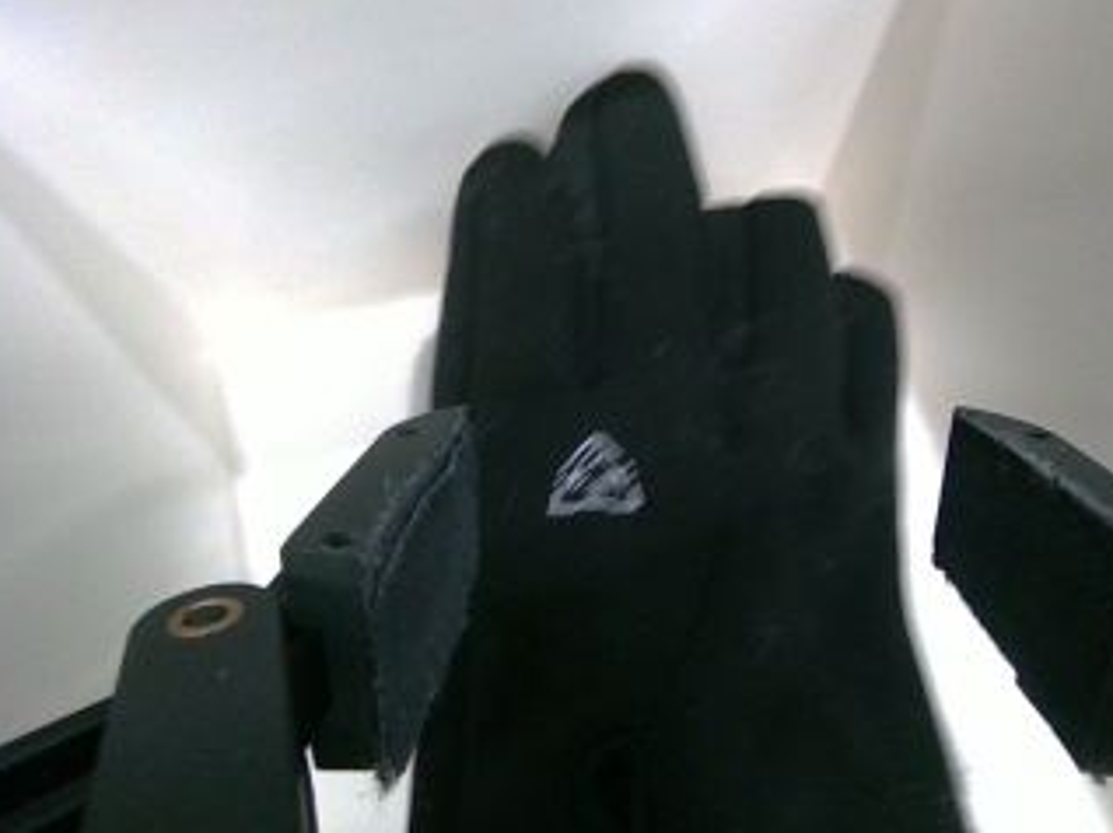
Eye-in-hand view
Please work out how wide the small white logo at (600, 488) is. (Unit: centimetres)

The breadth of the small white logo at (600, 488) is about 2.0 cm.

